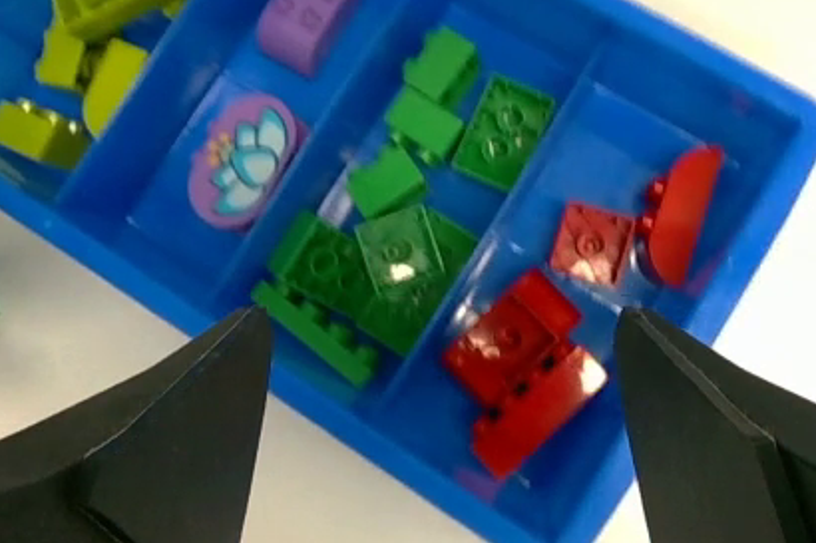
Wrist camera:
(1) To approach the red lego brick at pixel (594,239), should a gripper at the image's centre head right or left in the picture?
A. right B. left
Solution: A
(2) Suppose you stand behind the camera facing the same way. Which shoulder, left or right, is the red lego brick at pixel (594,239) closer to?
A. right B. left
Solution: A
